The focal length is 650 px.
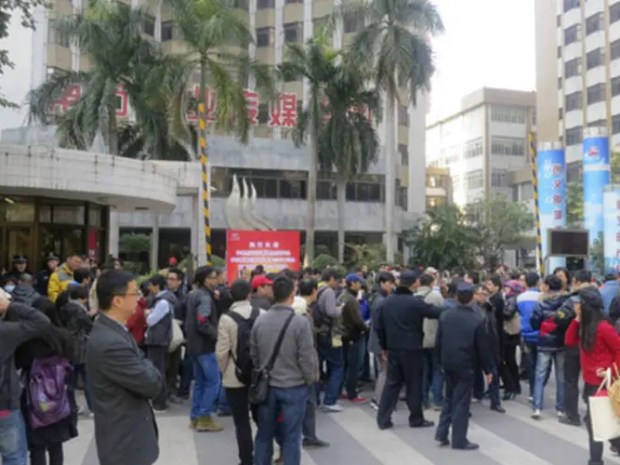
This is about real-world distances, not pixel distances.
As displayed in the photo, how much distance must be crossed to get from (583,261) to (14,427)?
1698 centimetres

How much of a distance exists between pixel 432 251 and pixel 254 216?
1551cm

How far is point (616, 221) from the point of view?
21152mm

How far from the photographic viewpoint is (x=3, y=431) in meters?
4.26

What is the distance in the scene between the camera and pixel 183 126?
21482 millimetres

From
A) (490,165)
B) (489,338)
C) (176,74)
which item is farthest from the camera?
(490,165)

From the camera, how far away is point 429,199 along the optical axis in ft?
217

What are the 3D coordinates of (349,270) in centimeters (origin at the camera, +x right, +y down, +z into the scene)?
(167, 162, 2810)

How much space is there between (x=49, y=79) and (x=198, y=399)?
2344cm

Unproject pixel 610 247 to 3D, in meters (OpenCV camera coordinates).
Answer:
(9.69, 0.49, 21.23)

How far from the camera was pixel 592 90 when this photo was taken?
166 ft

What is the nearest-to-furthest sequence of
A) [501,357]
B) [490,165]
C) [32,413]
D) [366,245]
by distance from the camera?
[32,413] < [501,357] < [366,245] < [490,165]

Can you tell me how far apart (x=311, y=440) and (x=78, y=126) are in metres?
21.6

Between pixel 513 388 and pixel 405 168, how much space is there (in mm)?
34628

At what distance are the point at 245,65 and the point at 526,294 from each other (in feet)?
51.9

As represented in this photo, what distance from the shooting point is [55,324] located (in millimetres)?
4868

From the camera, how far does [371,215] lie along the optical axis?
37796 millimetres

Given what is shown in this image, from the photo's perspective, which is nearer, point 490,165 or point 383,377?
point 383,377

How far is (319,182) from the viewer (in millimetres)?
37165

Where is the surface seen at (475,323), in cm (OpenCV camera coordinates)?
(166, 91, 657)

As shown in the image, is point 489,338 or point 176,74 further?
point 176,74

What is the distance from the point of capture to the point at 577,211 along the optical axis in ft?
114

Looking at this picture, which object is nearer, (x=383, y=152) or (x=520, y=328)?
(x=520, y=328)
